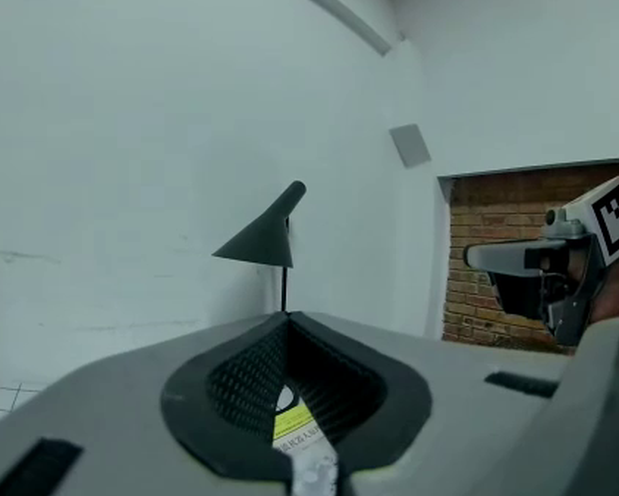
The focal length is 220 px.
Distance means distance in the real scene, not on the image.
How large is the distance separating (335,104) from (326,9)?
52.3 centimetres

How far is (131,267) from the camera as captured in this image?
39.3cm

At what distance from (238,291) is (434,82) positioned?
53.58 inches

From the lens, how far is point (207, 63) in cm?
41.2

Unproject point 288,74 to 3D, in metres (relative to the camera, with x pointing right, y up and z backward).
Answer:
(-0.057, 0.560, -0.578)

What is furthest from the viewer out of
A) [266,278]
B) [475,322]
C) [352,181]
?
[475,322]

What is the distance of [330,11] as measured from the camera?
2.176 ft

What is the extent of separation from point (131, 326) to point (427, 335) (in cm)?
126.1

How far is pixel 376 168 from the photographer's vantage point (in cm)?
92.5

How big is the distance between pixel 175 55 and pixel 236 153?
1.011ft

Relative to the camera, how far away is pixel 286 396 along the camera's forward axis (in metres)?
0.48

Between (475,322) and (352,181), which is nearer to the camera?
(352,181)

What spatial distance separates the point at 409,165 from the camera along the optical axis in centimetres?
107.6

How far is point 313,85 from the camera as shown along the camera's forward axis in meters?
0.65

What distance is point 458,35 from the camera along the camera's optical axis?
0.76 metres

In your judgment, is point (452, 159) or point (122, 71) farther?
point (452, 159)

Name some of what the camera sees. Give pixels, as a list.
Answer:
- book (305, 455)

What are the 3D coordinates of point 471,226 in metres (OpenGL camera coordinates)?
(0.861, 0.082, -1.060)
